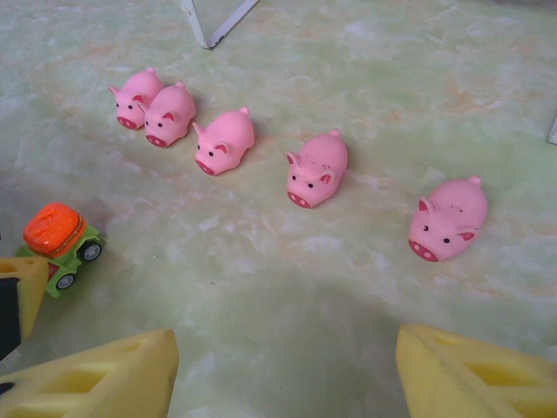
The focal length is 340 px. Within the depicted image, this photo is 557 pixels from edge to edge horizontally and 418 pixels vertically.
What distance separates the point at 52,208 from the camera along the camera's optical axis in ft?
0.649

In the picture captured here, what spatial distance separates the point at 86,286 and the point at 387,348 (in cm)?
18.2

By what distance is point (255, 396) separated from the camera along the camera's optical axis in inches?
6.59

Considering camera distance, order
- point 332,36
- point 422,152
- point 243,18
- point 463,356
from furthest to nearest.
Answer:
point 243,18, point 332,36, point 422,152, point 463,356

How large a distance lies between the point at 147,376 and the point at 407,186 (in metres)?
0.182

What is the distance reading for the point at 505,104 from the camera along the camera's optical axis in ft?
0.757

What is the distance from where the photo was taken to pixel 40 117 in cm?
29.8

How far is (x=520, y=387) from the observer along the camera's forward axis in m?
0.061

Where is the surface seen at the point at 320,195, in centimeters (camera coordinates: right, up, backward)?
(2.4, 0.8, -20.1)

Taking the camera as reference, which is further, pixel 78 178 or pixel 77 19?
pixel 77 19

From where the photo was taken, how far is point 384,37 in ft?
0.926

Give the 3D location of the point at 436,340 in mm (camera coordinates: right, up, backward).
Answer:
(37, -31, -79)

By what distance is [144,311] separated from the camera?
7.76 inches

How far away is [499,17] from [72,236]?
0.355 m

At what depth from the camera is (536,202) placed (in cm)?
19.4

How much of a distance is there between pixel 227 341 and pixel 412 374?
0.119 meters

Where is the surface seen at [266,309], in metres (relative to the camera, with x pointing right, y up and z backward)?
(-0.008, -0.055, -0.187)

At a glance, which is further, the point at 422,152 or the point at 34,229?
the point at 422,152

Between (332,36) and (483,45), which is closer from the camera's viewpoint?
(483,45)

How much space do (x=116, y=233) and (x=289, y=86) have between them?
0.169 meters

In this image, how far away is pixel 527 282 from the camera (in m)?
0.174

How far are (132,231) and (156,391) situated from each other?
16.5 cm

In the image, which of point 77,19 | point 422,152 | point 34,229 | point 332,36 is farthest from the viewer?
point 77,19
